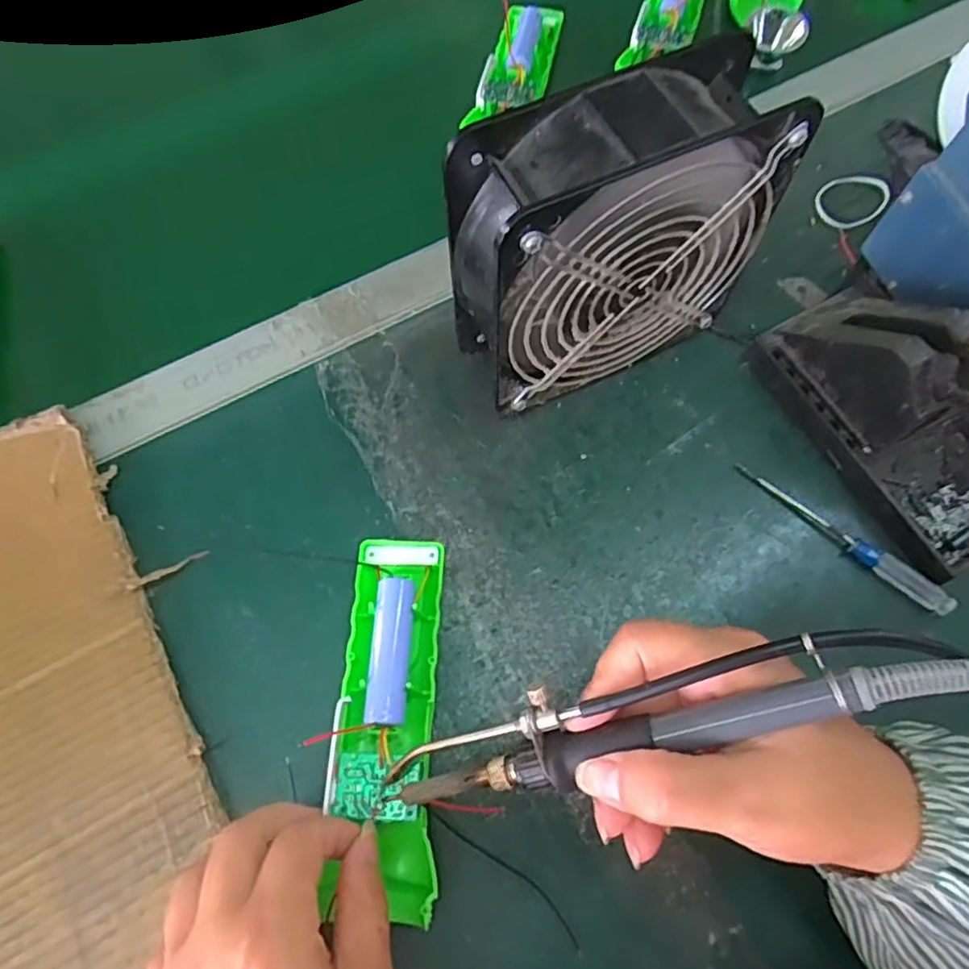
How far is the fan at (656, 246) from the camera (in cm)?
31.8
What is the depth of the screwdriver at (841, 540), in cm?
33.4
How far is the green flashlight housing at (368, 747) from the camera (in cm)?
29.0
